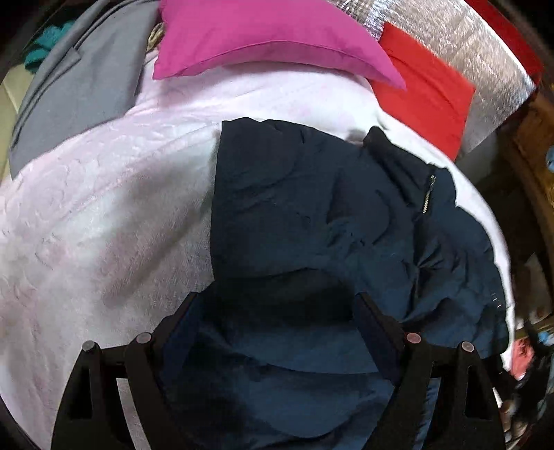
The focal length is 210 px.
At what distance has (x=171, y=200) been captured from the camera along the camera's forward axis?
166 millimetres

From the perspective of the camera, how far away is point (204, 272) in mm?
152

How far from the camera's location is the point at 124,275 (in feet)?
0.421

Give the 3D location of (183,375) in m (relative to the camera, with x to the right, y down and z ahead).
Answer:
(-0.060, 0.088, 0.106)

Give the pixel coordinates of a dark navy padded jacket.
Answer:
[311,215]

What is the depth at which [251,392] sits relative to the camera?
111 millimetres

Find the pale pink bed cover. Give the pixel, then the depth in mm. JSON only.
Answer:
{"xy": [97, 215], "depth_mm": 138}

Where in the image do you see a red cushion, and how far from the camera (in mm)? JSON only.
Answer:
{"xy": [426, 90], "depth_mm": 396}

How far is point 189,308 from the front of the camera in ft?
0.299

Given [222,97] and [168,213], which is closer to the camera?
[168,213]

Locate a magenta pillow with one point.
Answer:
(262,37)

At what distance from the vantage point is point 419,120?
0.422 meters

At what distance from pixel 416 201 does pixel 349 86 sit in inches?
9.12

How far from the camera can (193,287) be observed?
14.5 centimetres

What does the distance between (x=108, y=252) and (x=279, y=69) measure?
0.327 meters

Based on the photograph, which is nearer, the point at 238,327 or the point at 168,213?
the point at 238,327

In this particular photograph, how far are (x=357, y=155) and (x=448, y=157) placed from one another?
1.745 ft

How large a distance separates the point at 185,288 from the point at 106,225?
0.300ft

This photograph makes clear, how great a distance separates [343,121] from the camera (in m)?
0.297

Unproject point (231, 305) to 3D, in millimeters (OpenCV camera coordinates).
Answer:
(-27, 42, 123)

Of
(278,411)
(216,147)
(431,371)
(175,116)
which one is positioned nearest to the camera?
(431,371)
